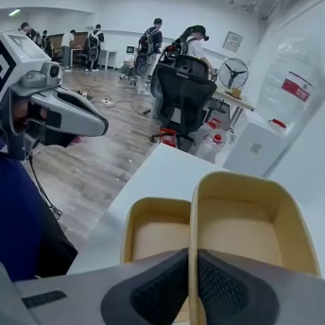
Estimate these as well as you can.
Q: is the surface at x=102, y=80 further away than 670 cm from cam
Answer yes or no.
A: no
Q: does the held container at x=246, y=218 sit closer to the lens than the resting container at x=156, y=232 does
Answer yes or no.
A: yes
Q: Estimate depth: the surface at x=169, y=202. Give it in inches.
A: It's about 9.1 in away.
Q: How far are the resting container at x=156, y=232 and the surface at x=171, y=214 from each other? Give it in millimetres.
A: Approximately 42 mm.
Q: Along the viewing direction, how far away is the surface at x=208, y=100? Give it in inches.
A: That's 45.8 in.
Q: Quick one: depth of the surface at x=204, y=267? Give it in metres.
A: Roughly 0.081 m.
